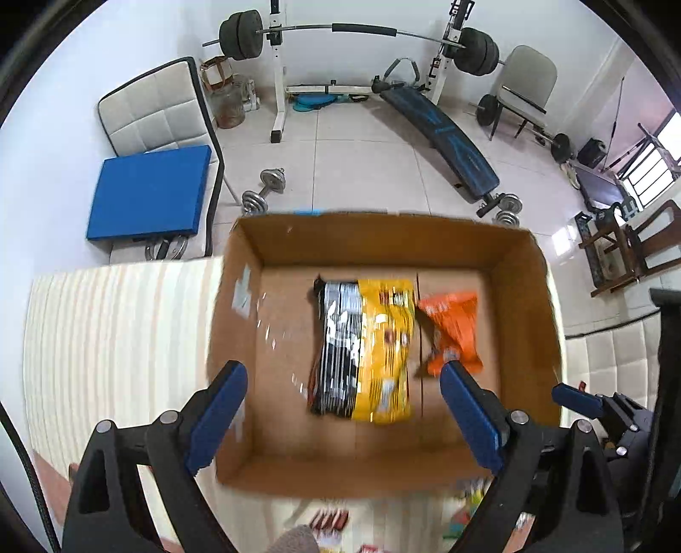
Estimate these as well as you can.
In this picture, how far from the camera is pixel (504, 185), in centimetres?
135 cm
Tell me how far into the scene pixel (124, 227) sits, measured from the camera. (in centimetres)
55 cm
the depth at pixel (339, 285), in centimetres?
29 cm
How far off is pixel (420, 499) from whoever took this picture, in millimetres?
248 mm
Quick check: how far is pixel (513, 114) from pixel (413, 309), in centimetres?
236 cm
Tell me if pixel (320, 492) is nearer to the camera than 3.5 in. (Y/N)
N
